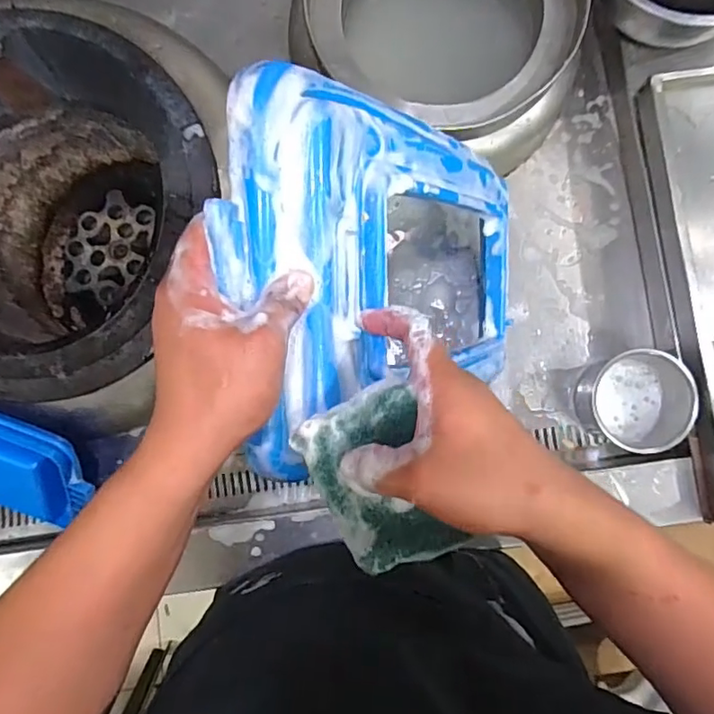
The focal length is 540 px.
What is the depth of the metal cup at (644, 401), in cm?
67.6
